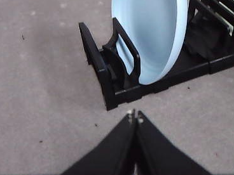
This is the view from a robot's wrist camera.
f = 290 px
What's the depth of the rack at (112, 88) in this frame? Tell me briefly.
Answer: Maybe 38.5 centimetres.
Would point (160, 49) be more than 61 centimetres from the camera in this shot?
Answer: no
Compare the depth of point (200, 120) and point (60, 64); which is closer to the camera? Answer in a sentence.
Answer: That would be point (200, 120).
Where along the depth axis is point (27, 49), counting from the camera? Tell me briefly.
Answer: Close to 51.8 centimetres.
please estimate depth for point (21, 115)
Tell me briefly.
Answer: Roughly 41.9 centimetres.
